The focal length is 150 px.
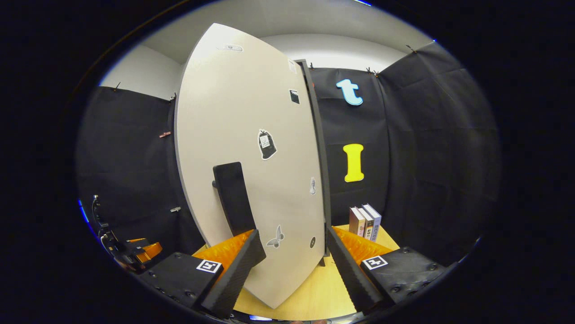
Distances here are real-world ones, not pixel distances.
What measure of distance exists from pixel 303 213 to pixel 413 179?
0.838 m

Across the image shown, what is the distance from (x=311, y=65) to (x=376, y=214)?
1.191m

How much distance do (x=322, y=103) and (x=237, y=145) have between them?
86.7 cm

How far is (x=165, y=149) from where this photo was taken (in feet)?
2.860

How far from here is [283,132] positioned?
0.866ft

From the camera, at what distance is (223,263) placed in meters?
0.073

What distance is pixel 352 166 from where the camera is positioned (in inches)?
35.65

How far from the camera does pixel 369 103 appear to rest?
0.855 metres

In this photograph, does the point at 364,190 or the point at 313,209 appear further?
the point at 364,190

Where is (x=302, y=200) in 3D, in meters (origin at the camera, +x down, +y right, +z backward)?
(0.088, 0.031, -0.310)

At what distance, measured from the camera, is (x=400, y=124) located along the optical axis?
73.8 centimetres

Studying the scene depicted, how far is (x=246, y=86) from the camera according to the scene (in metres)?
0.191

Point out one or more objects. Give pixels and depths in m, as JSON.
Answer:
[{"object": "cabinet door", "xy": [251, 148], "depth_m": 0.201}, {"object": "books", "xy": [368, 222], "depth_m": 0.473}]

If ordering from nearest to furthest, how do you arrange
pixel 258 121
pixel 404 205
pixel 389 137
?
pixel 258 121
pixel 404 205
pixel 389 137

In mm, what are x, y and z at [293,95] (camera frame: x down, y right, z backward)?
(-184, 9, -301)

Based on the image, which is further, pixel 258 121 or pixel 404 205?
pixel 404 205

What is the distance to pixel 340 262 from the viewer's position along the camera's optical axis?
8.5 centimetres

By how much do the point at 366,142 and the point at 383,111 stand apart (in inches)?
12.95
